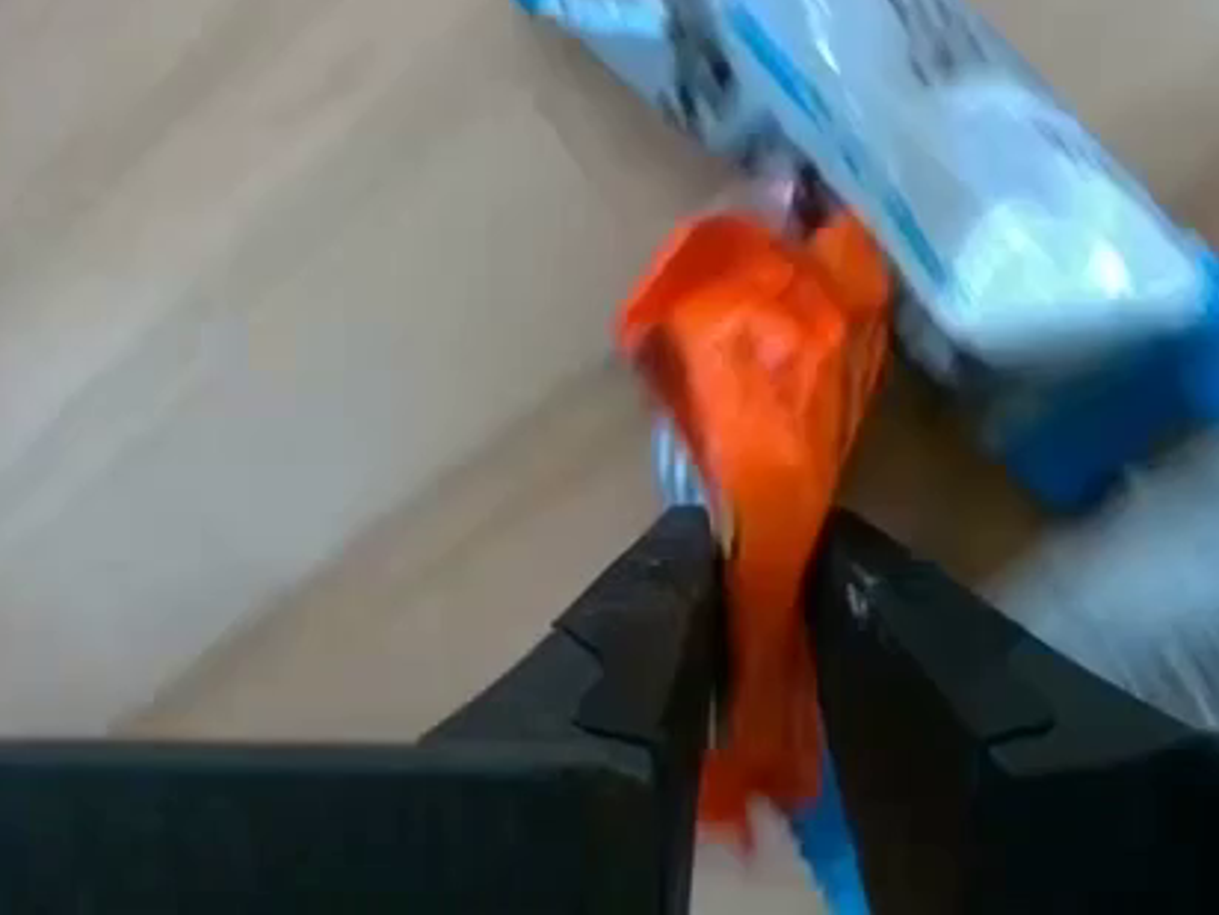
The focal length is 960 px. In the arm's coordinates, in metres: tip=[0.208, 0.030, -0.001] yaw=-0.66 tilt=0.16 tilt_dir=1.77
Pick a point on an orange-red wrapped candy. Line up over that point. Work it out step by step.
Orange-red wrapped candy: pixel (758, 398)
Spot straight below the gripper: (769, 556)
Error right in the image ~ -0.001 m
Error up in the image ~ 0.021 m
Image right, in the arm's axes = (cos(yaw), sin(yaw)) = (cos(-0.66), sin(-0.66)) = (0.790, -0.613)
Image up, in the arm's axes = (-sin(yaw), cos(yaw)) = (0.613, 0.790)
Move = error right * image right + error up * image up = -0.001 * (0.790, -0.613) + 0.021 * (0.613, 0.790) = (0.012, 0.017) m
Goal = tip + move = (0.208, 0.030) + (0.012, 0.017) = (0.220, 0.047) m
Distance to move = sqrt(0.012**2 + 0.017**2) = 0.021 m
Already lined up (within 0.02 m)? 0.021 >= 0.02, so no
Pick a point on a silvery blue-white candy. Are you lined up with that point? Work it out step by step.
Silvery blue-white candy: pixel (912, 146)
Spot straight below the gripper: (769, 556)
Error right in the image ~ 0.013 m
Error up in the image ~ 0.045 m
Image right, in the arm's axes = (cos(yaw), sin(yaw)) = (cos(-0.66), sin(-0.66)) = (0.790, -0.613)
Image up, in the arm's axes = (-sin(yaw), cos(yaw)) = (0.613, 0.790)
Move = error right * image right + error up * image up = 0.013 * (0.790, -0.613) + 0.045 * (0.613, 0.790) = (0.038, 0.028) m
Goal = tip + move = (0.208, 0.030) + (0.038, 0.028) = (0.246, 0.058) m
Distance to move = sqrt(0.038**2 + 0.028**2) = 0.047 m
Lined up (within 0.02 m)? 0.047 >= 0.02, so no
